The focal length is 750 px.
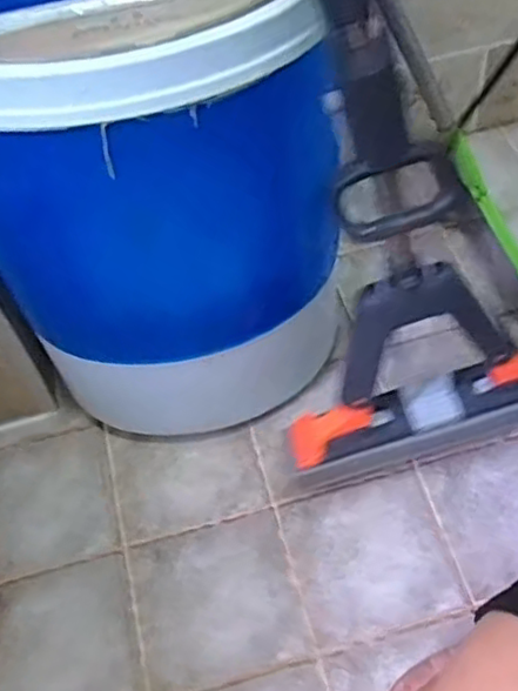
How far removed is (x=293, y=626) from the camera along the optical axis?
0.67 metres

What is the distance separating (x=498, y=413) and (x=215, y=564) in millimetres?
300

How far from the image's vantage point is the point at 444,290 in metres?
0.60

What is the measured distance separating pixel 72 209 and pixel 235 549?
347mm

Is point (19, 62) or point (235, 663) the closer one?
point (19, 62)

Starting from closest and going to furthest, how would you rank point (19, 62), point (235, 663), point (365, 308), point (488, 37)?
point (19, 62) < point (365, 308) < point (235, 663) < point (488, 37)

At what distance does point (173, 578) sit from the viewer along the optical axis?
71.0cm

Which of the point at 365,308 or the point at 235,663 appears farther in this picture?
the point at 235,663

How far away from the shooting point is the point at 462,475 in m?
0.75

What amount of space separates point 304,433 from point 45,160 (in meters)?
0.32

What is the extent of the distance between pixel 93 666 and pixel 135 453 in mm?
211

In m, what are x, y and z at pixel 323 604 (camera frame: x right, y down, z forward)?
(0.060, 0.237, 0.681)

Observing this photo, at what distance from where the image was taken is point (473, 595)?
2.209 ft

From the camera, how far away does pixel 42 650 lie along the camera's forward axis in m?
0.67

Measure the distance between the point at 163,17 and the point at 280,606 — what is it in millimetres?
497

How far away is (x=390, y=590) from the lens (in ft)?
2.24

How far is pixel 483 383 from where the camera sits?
2.263ft

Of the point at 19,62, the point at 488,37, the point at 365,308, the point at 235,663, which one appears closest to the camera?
the point at 19,62

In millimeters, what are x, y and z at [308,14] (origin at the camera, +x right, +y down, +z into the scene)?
(29, -192, 445)

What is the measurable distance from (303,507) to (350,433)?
0.335 feet

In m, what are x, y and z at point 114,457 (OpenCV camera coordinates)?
(-0.149, 0.117, 0.784)

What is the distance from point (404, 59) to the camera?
725 millimetres
